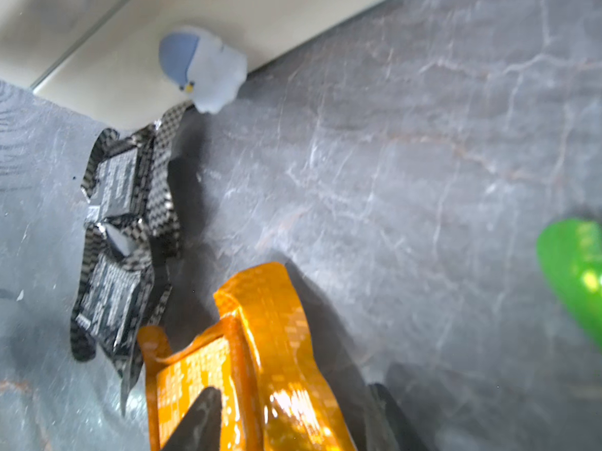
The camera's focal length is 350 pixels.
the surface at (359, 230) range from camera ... 0.113 metres
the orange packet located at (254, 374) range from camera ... 0.110 metres
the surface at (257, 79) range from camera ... 0.150 metres
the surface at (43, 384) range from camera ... 0.213 metres
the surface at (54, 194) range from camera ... 0.256 metres
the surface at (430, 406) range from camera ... 0.095 metres
